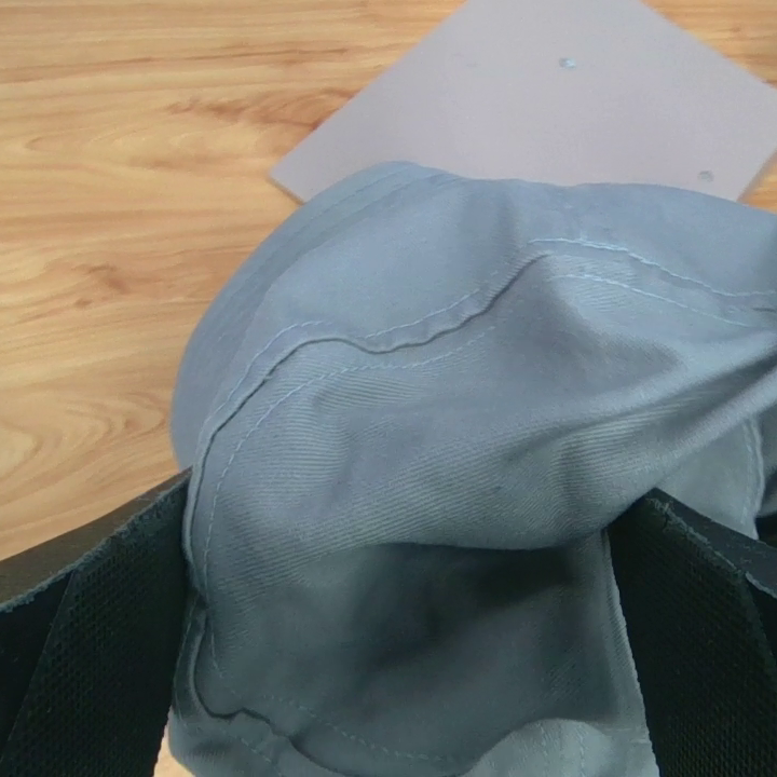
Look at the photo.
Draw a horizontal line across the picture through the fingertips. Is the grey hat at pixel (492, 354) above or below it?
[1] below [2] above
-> 2
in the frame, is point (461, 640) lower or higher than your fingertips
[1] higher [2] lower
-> 2
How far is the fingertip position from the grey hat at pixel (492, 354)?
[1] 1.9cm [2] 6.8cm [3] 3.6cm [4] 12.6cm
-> 3
